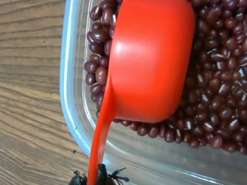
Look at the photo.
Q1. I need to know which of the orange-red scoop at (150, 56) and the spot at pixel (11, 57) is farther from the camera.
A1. The spot at pixel (11, 57) is the farther one.

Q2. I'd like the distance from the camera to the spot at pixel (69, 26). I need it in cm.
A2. I'd say 11.4 centimeters.

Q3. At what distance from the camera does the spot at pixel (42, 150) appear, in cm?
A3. The depth is 22.1 centimeters.

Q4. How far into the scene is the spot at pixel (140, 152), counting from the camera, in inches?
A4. Looks like 7.1 inches.

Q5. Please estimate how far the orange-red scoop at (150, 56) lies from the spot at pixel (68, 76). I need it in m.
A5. I'd say 0.041 meters.

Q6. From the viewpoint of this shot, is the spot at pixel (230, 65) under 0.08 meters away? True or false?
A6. False.

